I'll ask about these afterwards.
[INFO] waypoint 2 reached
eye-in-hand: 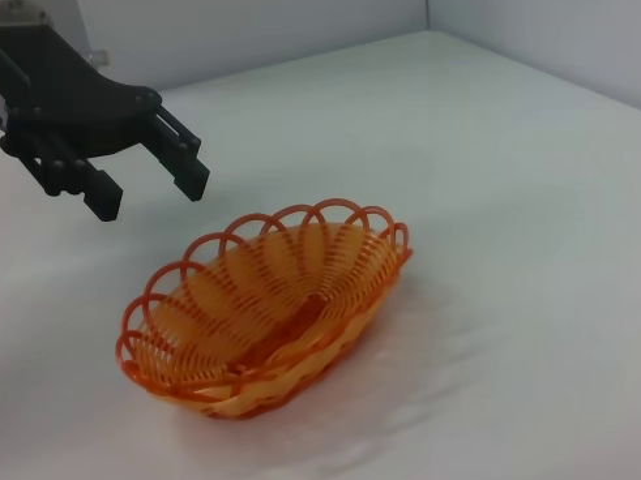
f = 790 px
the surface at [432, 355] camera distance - 40.4cm
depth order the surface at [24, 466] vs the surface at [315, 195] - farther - The surface at [315, 195]
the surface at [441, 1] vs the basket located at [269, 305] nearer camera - The basket located at [269, 305]
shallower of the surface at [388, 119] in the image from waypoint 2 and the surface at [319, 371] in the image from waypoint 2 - The surface at [319, 371] in the image from waypoint 2
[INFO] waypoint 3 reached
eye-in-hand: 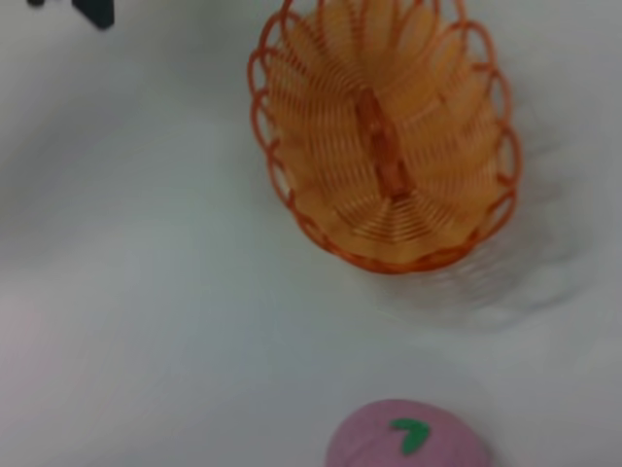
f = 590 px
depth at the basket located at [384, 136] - 32.2cm
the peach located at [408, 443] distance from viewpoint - 24.6cm
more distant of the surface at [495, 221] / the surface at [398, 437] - The surface at [495, 221]
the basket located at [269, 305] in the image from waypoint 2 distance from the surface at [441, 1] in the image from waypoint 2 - 57.4cm
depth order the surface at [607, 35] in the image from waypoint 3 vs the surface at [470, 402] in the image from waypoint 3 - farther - The surface at [607, 35] in the image from waypoint 3
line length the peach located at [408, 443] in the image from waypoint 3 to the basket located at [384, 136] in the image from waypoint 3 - 16.0cm
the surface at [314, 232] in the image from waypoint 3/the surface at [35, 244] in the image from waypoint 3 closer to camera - The surface at [314, 232] in the image from waypoint 3
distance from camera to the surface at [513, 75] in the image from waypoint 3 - 32.9cm
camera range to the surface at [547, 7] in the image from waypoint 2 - 72.1cm
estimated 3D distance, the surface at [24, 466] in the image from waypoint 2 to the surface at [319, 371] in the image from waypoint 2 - 14.3cm
